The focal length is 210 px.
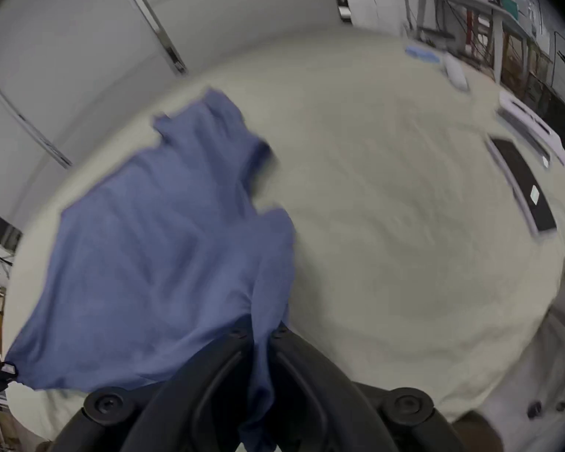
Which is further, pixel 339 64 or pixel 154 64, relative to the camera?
pixel 154 64

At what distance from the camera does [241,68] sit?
1.725 feet

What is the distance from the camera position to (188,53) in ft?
2.959

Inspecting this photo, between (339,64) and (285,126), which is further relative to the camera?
(339,64)

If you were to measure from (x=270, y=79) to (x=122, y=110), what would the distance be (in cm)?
115.6

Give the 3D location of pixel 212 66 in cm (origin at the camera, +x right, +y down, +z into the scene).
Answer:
(-26.3, -65.5, 66.2)

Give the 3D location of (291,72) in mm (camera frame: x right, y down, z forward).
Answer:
(31, -368, 422)

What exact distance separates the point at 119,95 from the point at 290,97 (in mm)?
1243

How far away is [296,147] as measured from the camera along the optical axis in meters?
0.285

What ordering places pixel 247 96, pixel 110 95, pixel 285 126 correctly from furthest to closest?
1. pixel 110 95
2. pixel 247 96
3. pixel 285 126

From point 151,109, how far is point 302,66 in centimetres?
56.7

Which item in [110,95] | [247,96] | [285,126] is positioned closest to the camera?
[285,126]

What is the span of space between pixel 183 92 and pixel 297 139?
56.7 cm

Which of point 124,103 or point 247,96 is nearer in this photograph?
point 247,96

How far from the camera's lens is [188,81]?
0.644 metres

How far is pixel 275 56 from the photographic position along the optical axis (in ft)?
1.709

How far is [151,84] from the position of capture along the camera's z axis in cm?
92.8

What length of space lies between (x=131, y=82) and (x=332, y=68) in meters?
1.216

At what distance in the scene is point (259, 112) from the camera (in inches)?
13.75

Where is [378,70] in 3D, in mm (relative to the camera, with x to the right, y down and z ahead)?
(230, -356, 369)

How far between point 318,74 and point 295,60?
14.7cm

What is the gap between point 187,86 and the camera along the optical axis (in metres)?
0.607

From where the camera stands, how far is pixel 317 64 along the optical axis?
42.5 centimetres
